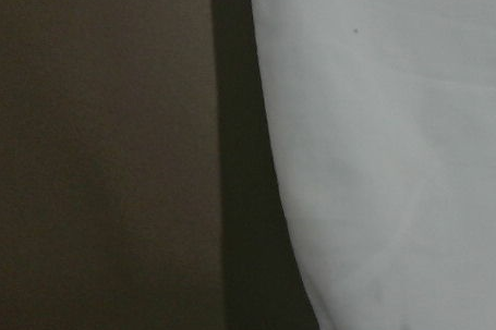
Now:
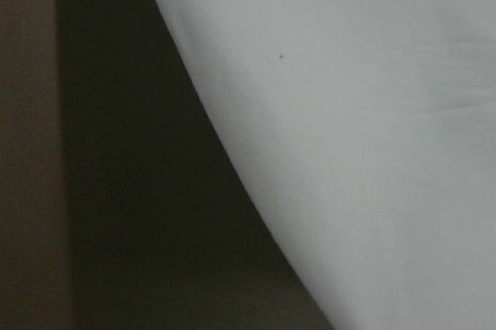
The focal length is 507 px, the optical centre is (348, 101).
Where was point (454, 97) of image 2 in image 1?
out of view
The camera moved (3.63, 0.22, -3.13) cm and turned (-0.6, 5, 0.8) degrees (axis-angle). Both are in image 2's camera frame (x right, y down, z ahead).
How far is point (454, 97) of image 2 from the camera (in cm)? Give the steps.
In image 1: out of view, so can't triangulate
Depth ≈ 29.3 cm
